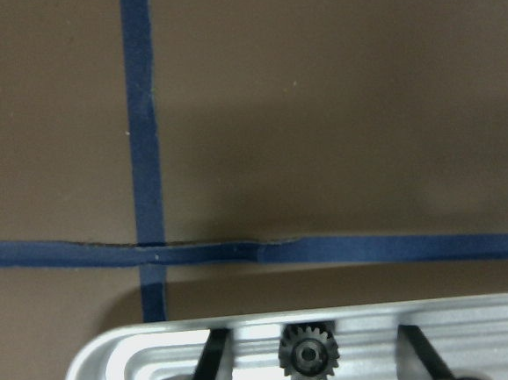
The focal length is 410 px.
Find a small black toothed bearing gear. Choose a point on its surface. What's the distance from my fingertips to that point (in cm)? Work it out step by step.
Where the fingertips would meet: at (313, 347), depth ≈ 16.0 cm
Small black toothed bearing gear: at (309, 355), depth ≈ 15.5 cm
Forward = object depth − fingertip depth = 15.5 − 16.0 = -0.5 cm
Right of the fingertips ≈ -0.2 cm
Down from the fingertips ≈ 0.2 cm
Distance = √(forward² + right² + down²) = √((-0.5)² + (-0.2)² + 0.2²) = 0.6 cm
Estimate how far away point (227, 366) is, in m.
0.14
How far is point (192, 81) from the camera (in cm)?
14.9
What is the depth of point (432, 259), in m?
0.16
